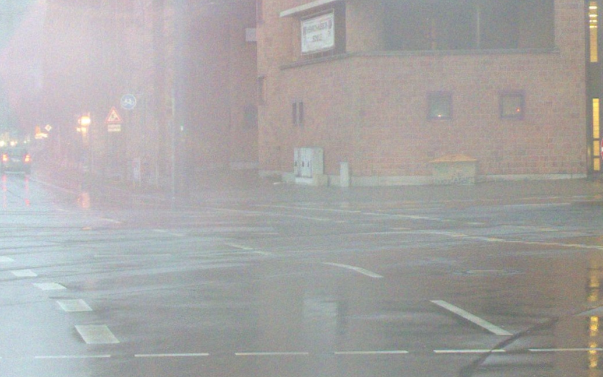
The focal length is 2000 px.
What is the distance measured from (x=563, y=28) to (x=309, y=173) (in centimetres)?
1335

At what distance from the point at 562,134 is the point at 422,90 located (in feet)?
16.0

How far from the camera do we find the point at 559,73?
6611 cm

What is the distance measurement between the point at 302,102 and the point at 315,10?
3936 mm

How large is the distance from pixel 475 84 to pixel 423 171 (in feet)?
11.0

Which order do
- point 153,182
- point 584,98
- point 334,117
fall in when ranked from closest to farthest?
point 584,98, point 334,117, point 153,182

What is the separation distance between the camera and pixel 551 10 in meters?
68.1

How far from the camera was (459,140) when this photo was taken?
6653 centimetres

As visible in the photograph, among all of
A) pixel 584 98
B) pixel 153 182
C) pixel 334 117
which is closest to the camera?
pixel 584 98

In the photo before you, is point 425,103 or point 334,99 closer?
point 425,103

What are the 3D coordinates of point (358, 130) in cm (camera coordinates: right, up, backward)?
(197, 200, -6870)

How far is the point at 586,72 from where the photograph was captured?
217 feet

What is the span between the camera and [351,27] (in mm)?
70141

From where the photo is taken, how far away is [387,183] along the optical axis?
66.8 metres

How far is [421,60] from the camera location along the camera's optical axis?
66553mm

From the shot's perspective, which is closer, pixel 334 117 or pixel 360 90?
pixel 360 90

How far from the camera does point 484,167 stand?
213ft

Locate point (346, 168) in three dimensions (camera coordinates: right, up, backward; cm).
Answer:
(160, 72, -7050)

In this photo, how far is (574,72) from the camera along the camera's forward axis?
66073 mm

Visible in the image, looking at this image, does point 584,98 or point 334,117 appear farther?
point 334,117

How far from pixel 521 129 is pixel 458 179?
2957 millimetres

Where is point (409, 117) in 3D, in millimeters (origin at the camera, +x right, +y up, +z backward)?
(3609, 2359, -66645)

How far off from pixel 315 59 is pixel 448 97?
11.3 meters
